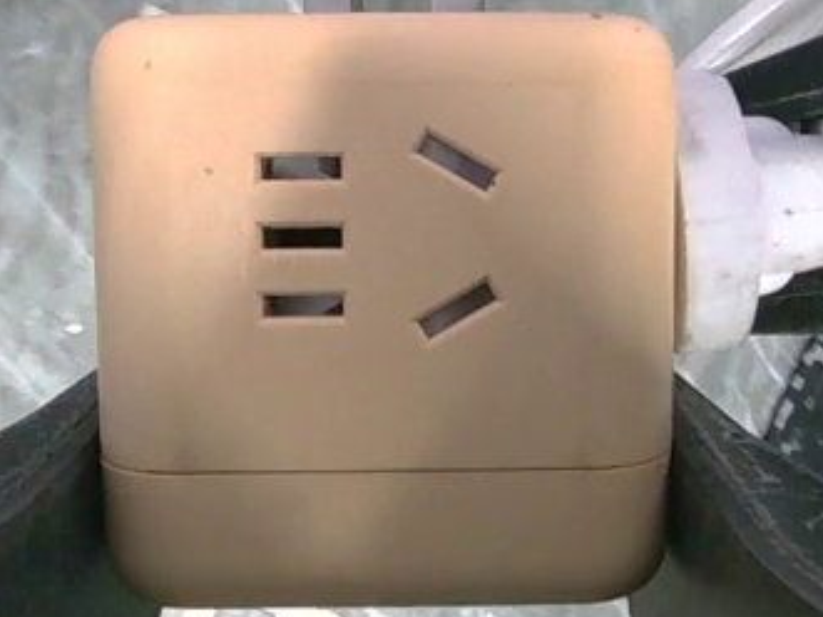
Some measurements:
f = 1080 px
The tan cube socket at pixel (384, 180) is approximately 5.4 cm in width.
